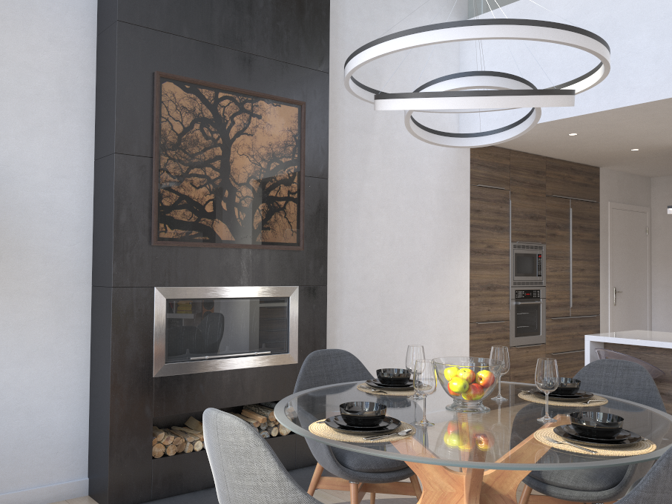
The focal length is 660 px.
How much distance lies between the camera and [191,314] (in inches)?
152

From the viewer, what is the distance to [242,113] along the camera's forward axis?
4076mm

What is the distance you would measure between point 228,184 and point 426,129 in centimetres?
161

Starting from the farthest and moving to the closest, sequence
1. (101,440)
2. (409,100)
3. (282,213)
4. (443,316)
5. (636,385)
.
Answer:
(443,316)
(282,213)
(101,440)
(636,385)
(409,100)

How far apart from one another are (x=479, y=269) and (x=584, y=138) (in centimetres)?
147

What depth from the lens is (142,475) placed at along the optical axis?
12.0ft

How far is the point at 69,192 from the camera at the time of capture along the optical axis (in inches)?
147

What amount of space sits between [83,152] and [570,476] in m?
3.04

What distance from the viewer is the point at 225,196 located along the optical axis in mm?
3988

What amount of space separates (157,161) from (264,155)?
0.74 meters

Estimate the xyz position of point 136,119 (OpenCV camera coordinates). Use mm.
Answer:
(-1114, -741, 3658)

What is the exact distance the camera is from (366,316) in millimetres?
5154

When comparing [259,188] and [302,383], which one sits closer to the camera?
[302,383]

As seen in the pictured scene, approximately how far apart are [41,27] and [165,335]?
1861mm

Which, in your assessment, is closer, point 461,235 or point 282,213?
point 282,213

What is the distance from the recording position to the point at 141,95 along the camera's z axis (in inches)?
145

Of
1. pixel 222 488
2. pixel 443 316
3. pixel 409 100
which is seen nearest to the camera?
pixel 222 488

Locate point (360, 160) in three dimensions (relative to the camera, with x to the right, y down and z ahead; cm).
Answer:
(19, -72, 515)

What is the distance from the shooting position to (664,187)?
8057 mm

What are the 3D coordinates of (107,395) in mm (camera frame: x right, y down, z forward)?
(-1249, 783, 3564)

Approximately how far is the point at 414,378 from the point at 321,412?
0.41 meters

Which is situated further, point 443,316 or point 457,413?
point 443,316

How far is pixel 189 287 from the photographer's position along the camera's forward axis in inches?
151
